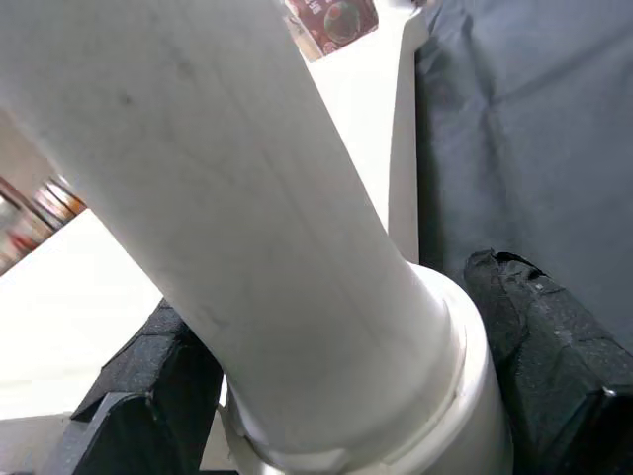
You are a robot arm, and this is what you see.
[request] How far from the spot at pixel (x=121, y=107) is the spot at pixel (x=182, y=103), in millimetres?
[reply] ~8 mm
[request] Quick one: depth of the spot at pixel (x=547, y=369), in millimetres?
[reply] ~62 mm
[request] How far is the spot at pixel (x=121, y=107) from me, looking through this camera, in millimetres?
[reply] ~52 mm
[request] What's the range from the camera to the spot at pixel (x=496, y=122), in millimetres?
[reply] ~230 mm
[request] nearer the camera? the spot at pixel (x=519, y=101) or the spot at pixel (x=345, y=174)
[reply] the spot at pixel (x=345, y=174)
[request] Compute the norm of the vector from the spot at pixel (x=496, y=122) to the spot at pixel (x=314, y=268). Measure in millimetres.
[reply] ~216 mm
